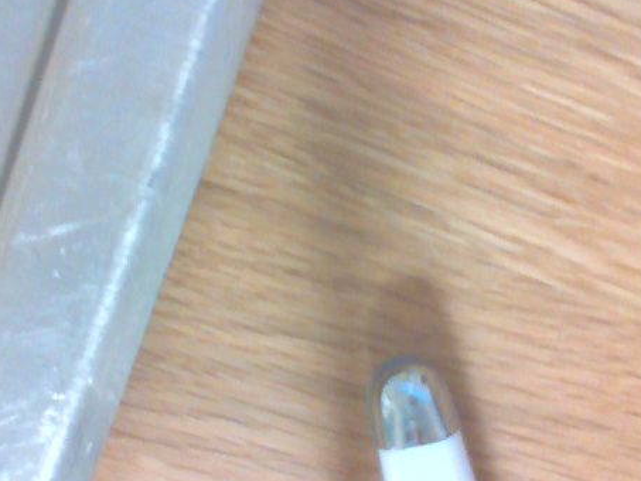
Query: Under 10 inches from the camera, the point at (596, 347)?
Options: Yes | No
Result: Yes
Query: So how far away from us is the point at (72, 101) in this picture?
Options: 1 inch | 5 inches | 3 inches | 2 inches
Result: 5 inches
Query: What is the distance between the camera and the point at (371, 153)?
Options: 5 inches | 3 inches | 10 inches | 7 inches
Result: 5 inches
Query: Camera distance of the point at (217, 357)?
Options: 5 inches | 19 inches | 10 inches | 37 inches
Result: 5 inches
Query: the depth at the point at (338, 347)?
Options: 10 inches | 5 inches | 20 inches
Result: 5 inches
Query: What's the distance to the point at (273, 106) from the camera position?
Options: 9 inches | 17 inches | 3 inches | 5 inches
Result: 5 inches
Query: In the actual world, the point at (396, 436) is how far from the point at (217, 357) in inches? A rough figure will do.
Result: 1 inch
